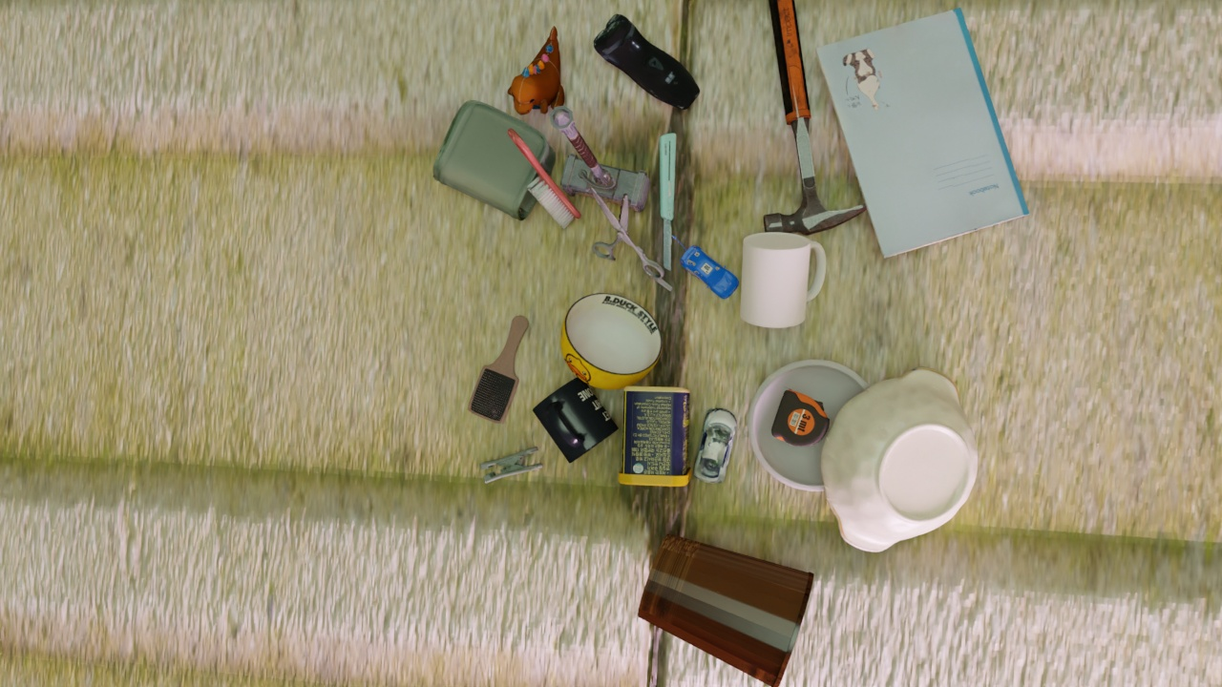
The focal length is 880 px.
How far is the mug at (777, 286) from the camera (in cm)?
99.8
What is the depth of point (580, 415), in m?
0.983
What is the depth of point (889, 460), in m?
0.928
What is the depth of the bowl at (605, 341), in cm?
102.3
